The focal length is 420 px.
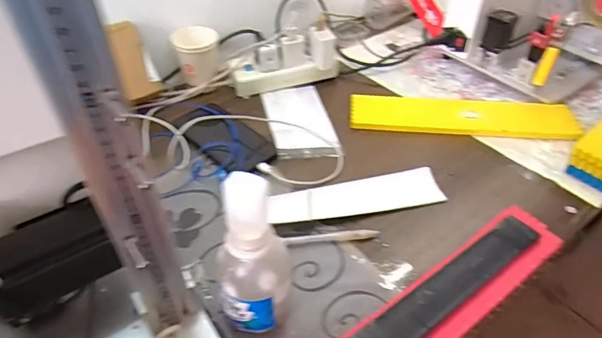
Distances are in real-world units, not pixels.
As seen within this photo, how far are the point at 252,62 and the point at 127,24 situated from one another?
0.211 meters

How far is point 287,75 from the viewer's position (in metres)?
0.741

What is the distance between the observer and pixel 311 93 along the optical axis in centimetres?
74.6

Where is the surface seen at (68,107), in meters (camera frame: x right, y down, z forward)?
(-0.129, -0.034, 0.235)

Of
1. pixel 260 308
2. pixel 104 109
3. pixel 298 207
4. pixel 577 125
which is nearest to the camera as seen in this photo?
pixel 104 109

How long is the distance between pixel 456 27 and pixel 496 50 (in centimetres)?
8.5

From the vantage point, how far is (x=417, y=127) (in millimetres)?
671

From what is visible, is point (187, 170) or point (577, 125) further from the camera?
point (577, 125)

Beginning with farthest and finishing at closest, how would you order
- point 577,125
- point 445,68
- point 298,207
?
1. point 445,68
2. point 577,125
3. point 298,207

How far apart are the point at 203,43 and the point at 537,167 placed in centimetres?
54.5

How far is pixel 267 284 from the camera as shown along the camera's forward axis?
0.362 m

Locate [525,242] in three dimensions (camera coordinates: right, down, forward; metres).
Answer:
(0.258, 0.085, 0.483)

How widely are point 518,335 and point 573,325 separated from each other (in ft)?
0.461

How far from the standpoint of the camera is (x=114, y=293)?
0.447 m

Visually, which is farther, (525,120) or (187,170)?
(525,120)

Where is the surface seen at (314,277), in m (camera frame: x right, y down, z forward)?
(0.015, 0.120, 0.467)

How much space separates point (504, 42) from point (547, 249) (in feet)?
1.435

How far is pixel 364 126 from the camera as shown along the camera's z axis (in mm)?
675

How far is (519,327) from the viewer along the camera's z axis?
1087mm

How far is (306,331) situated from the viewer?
421 millimetres

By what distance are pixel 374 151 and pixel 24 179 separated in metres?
0.437

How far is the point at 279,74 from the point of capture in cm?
74.0

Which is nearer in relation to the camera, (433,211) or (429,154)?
(433,211)
